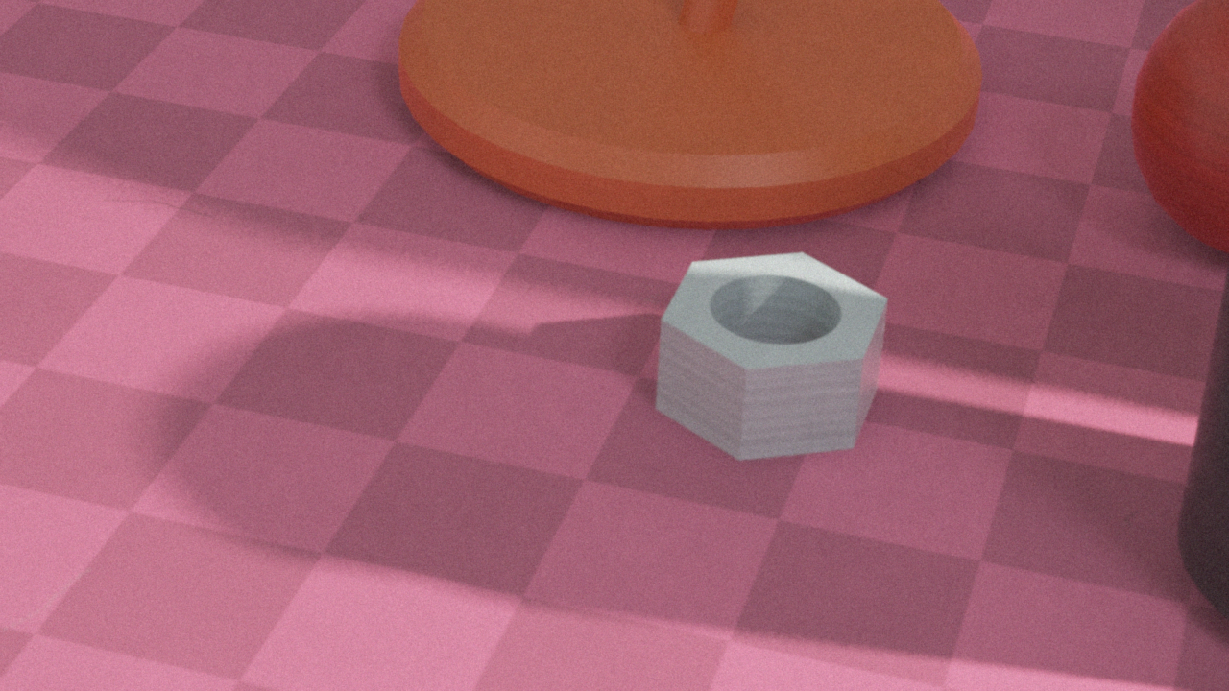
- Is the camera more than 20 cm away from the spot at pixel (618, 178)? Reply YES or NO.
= YES.
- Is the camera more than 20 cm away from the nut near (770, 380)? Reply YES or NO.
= YES.
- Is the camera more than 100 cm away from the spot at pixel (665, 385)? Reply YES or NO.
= NO.
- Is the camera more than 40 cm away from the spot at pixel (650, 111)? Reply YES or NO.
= YES.
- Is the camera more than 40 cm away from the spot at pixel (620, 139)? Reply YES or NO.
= YES.
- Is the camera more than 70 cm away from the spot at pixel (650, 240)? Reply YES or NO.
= NO.
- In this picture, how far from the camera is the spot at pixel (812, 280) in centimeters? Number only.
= 50.5
